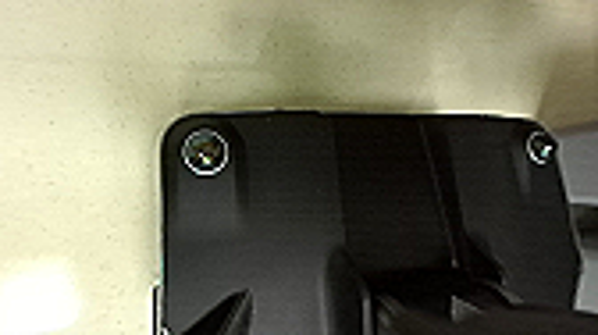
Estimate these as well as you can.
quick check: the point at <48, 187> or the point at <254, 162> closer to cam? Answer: The point at <254, 162> is closer to the camera.
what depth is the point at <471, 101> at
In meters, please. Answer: Close to 0.898 m.
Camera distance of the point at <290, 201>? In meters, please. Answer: Estimated at 0.417 m.
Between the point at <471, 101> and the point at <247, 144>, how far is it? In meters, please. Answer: My estimate is 0.744 m.
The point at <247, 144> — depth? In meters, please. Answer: 0.417 m from the camera.
